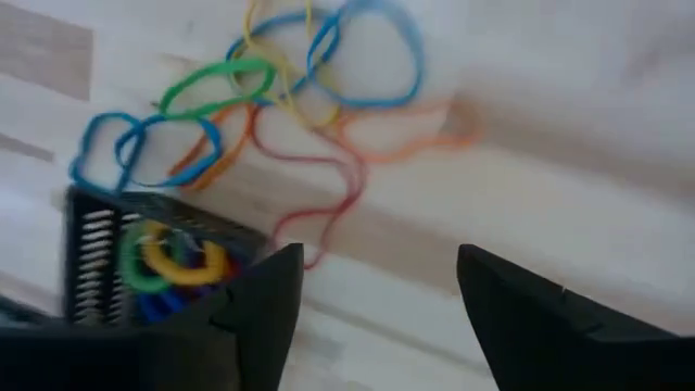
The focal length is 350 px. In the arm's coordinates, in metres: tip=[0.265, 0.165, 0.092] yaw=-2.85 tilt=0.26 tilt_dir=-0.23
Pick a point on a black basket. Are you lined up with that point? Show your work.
Black basket: pixel (100, 212)
Spot straight below the gripper: (406, 190)
Gap right in the image ≈ -0.171 m
Gap up in the image ≈ -0.011 m
Image right, in the arm's axes = (cos(yaw), sin(yaw)) = (cos(-2.85), sin(-2.85)) = (-0.958, -0.287)
Image up, in the arm's axes = (-sin(yaw), cos(yaw)) = (0.287, -0.958)
Move = gap right × image right + gap up × image up = -0.171 × (-0.958, -0.287) + (-0.011) × (0.287, -0.958) = (0.161, 0.060) m
Target = tip + move = (0.265, 0.165) + (0.161, 0.060) = (0.426, 0.225) m
Distance to move = √(0.161² + 0.060²) = 0.172 m
Lined up (within 0.02 m)? 0.172 ≥ 0.02, so no
